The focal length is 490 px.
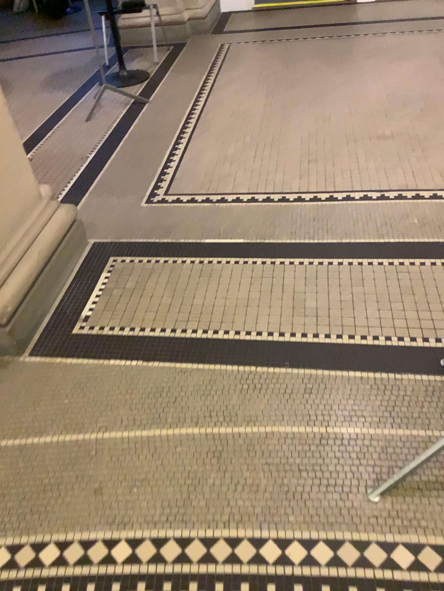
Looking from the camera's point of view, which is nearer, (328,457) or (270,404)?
(328,457)

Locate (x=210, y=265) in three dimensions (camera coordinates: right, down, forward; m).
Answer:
(-0.05, -0.10, 2.10)

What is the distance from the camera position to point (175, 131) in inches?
129

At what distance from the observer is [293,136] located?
3.02 metres

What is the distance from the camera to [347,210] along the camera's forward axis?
234 centimetres

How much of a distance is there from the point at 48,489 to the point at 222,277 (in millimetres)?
1024

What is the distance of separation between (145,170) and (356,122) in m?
1.37

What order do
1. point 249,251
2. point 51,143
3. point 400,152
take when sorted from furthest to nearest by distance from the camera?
1. point 51,143
2. point 400,152
3. point 249,251

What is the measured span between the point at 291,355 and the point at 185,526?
662 mm

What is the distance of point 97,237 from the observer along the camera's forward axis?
2359mm

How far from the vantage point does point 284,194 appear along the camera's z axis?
98.4 inches

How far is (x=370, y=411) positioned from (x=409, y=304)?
51cm

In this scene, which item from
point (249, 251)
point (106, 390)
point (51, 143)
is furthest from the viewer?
point (51, 143)

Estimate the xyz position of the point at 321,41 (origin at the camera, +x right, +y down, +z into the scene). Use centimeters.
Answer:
(95, -235, 464)

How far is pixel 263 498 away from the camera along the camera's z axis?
1.29 metres

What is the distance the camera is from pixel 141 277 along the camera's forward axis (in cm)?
209

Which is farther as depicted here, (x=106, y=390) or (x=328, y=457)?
(x=106, y=390)

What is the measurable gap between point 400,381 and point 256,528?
2.14ft

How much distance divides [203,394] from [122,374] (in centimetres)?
30

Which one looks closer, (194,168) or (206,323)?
(206,323)

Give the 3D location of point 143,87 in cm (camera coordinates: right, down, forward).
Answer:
(-65, -169, 410)

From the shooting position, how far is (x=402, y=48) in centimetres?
416

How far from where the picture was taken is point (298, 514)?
1.25m
